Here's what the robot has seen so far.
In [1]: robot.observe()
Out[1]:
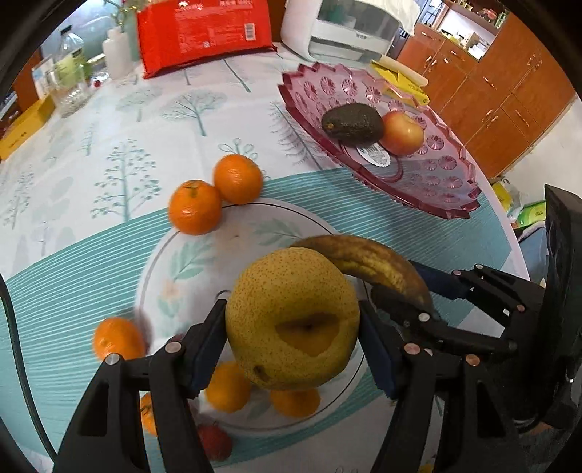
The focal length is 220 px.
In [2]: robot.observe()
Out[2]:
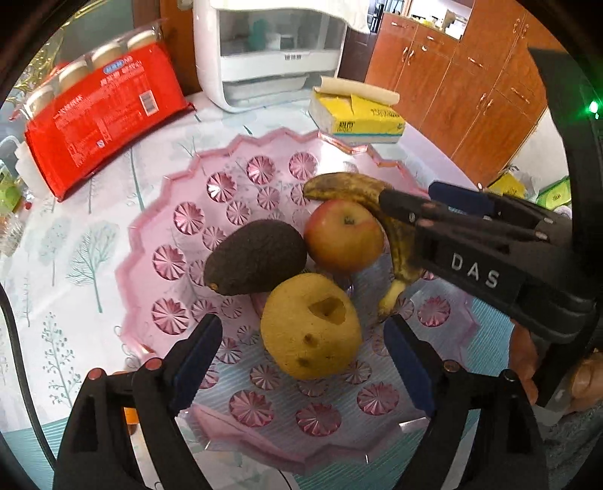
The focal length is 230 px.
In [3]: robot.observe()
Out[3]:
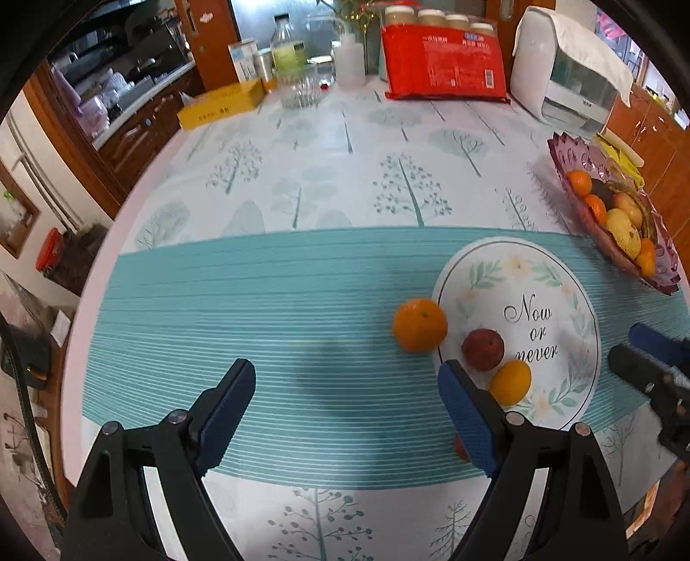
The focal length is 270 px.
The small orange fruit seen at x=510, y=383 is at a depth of 6.1 in.
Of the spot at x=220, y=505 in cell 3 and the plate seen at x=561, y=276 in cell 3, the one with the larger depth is the plate seen at x=561, y=276 in cell 3.
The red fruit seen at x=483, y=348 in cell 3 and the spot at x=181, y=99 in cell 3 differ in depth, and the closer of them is the red fruit seen at x=483, y=348 in cell 3.
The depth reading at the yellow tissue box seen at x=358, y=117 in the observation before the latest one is 11.1 in.
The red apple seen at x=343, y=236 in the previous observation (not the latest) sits 6.7 in from the camera.
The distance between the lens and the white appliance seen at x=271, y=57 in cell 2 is 10.1 in.
